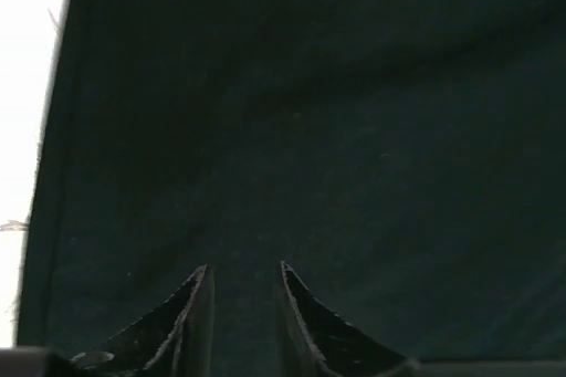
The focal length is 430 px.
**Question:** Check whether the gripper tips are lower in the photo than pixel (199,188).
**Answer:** Yes.

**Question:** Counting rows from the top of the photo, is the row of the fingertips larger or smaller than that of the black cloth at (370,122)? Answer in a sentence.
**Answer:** The row number is larger for the fingertips.

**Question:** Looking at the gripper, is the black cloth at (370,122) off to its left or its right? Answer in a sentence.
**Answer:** To center on the black cloth at (370,122), the arm must translate right.

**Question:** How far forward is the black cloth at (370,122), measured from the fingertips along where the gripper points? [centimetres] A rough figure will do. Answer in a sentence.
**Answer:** Ignoring sideways offset, the black cloth at (370,122) is ahead of the fingertips along the gripper's axis by 9 cm.

